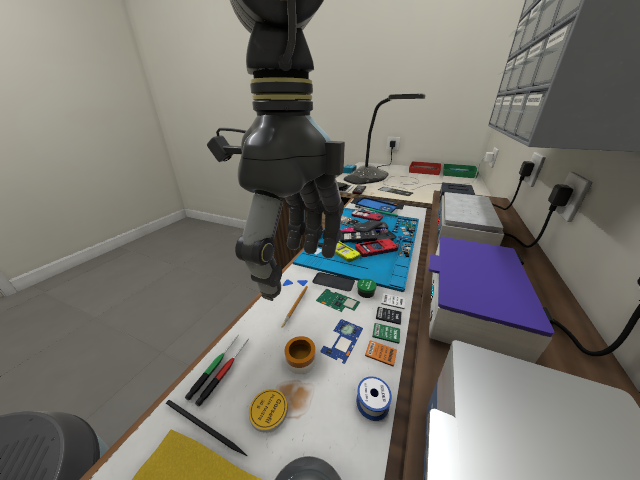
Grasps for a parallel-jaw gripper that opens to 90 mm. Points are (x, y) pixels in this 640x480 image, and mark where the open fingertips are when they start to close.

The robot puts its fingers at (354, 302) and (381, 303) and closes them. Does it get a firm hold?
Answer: No

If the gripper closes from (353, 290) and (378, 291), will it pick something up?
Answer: Yes

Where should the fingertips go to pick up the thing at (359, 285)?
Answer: [[352, 289], [379, 293]]

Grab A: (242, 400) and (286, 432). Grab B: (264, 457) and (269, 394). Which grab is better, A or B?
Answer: A

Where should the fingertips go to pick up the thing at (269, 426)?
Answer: [[241, 421], [294, 399]]

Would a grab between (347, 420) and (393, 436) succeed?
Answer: No

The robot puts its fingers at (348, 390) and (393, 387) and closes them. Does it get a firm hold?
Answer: Yes

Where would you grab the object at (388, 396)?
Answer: [[350, 392], [397, 409]]

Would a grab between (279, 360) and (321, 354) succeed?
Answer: Yes

